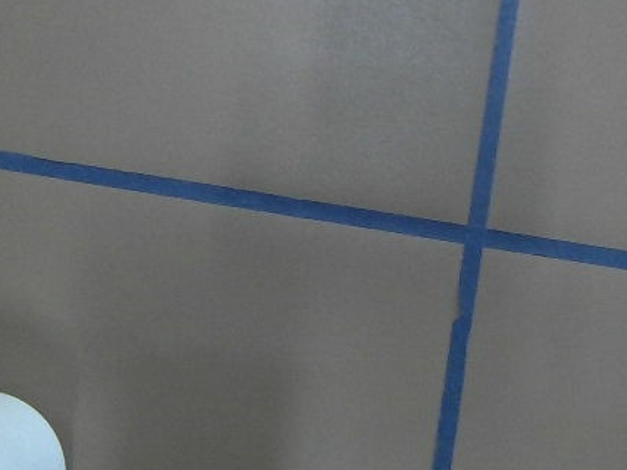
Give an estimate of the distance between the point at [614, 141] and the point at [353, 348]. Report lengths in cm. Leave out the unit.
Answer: 17.9
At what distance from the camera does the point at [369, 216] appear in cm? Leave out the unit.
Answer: 36.3
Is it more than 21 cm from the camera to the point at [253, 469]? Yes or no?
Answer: yes
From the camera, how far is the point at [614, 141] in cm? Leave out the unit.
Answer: 36.3
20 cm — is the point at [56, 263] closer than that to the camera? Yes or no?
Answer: no
